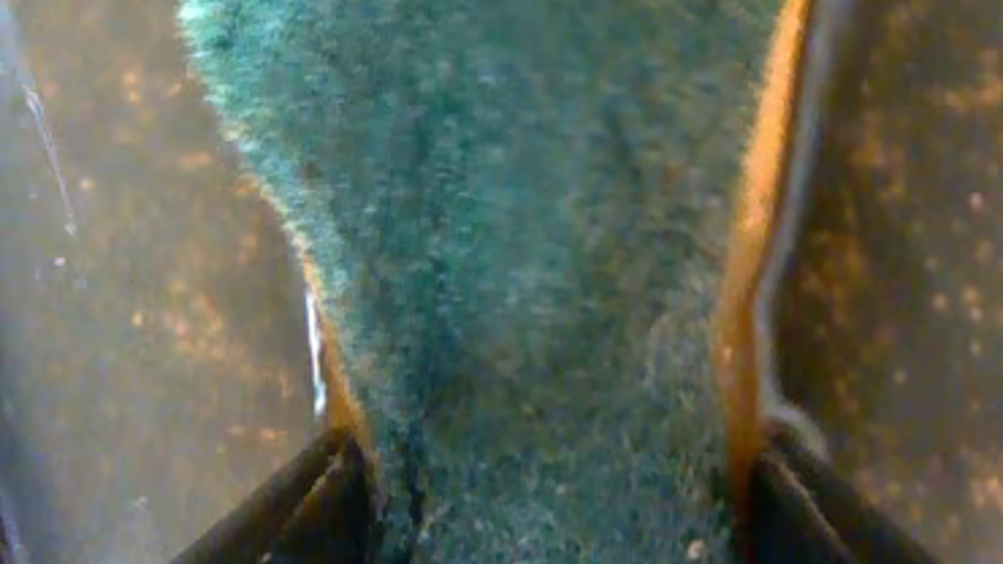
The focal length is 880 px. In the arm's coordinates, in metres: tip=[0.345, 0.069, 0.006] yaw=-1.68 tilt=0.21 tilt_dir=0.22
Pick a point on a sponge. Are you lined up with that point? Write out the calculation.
Sponge: pixel (483, 82)
Spot straight below the gripper: (553, 479)
Error right in the image ≈ -0.006 m
Error up in the image ≈ 0.044 m
Image right, in the arm's axes = (cos(yaw), sin(yaw)) = (cos(-1.68), sin(-1.68)) = (-0.109, -0.994)
Image up, in the arm's axes = (-sin(yaw), cos(yaw)) = (0.994, -0.109)
Move = error right * image right + error up * image up = -0.006 * (-0.109, -0.994) + 0.044 * (0.994, -0.109) = (0.044, 0.001) m
New position = tip + move = (0.345, 0.069) + (0.044, 0.001) = (0.389, 0.070) m
Length of the move = sqrt(0.044^2 + 0.001^2) = 0.044 m
Lined up (within 0.02 m)? 0.044 >= 0.02, so no
